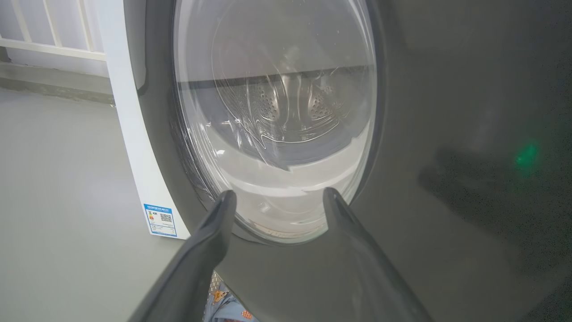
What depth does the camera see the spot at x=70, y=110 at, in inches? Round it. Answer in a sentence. The depth is 41 inches.
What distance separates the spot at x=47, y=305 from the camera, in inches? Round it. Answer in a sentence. I'd say 16 inches.
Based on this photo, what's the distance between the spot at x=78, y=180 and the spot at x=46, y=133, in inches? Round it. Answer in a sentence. It's about 16 inches.
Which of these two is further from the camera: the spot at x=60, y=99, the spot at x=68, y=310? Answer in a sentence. That would be the spot at x=60, y=99.
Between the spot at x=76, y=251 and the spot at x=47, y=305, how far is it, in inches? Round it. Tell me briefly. Just about 5 inches.
